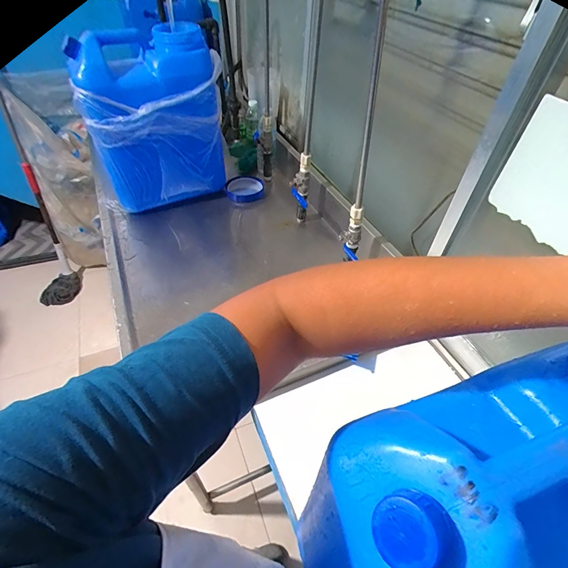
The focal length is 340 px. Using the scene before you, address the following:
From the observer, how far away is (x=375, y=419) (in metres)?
0.293

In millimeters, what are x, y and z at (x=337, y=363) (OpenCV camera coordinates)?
(109, 164, 700)

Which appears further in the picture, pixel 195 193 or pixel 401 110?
pixel 195 193

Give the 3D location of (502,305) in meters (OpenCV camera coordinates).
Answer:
(0.144, 0.014, 0.223)

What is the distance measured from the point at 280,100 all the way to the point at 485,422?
135.2cm

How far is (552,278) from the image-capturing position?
21.6cm

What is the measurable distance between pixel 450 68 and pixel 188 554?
107.2 cm

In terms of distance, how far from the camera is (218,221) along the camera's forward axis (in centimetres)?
103.6

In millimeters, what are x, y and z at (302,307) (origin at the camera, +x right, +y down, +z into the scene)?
(14, 18, 255)

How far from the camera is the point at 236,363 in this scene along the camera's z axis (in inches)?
8.83

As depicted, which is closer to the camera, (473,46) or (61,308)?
(473,46)

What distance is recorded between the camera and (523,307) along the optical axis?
0.219 meters

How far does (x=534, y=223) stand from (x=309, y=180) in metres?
0.563

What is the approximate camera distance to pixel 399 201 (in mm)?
1058

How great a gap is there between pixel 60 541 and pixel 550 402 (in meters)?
0.342

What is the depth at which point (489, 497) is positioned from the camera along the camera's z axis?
0.193m

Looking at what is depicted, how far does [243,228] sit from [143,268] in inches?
12.35

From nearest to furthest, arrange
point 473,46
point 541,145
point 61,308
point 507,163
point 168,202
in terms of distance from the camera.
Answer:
point 541,145
point 507,163
point 473,46
point 168,202
point 61,308

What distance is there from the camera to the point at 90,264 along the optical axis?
211.1 cm

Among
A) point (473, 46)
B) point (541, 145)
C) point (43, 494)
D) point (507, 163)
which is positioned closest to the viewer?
point (43, 494)

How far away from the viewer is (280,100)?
1333 millimetres

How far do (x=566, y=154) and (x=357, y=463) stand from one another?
19.35 inches

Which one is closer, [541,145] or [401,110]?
[541,145]
